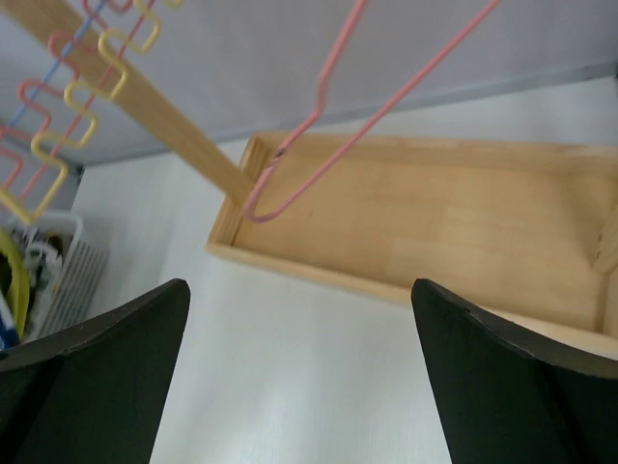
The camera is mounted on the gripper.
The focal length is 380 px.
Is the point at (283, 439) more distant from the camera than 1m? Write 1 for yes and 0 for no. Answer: 0
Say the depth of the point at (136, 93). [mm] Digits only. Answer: 448
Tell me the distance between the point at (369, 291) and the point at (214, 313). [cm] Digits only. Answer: 28.4
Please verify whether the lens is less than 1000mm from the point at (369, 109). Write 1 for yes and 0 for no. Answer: 1
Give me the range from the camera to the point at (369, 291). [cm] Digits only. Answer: 49.7
